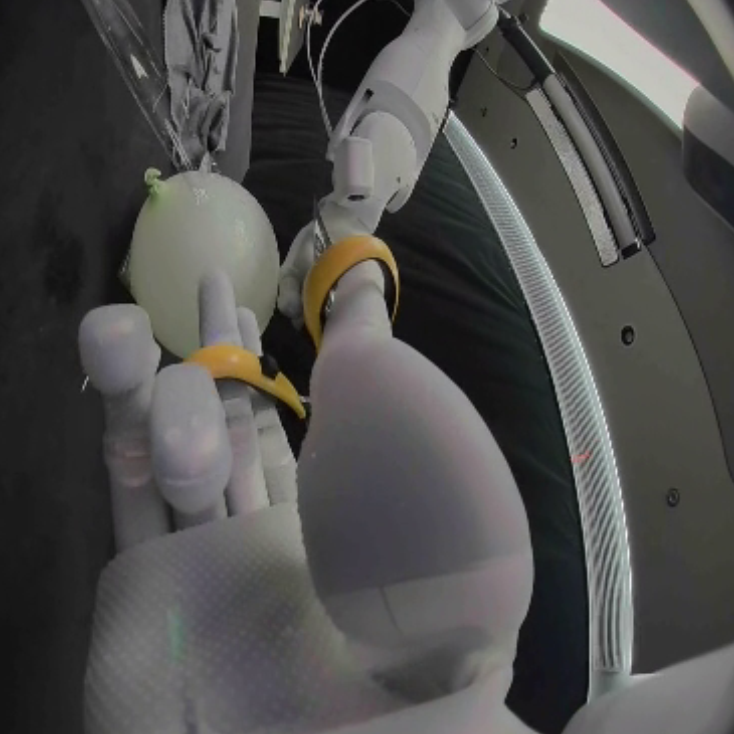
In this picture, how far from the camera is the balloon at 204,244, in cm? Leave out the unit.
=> 17.5
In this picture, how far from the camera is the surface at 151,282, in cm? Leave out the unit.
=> 16.7
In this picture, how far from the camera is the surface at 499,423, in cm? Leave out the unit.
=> 112.9
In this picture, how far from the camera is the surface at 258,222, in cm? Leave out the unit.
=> 22.1
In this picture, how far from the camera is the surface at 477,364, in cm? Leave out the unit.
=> 120.0
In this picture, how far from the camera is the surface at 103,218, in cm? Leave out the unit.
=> 14.5
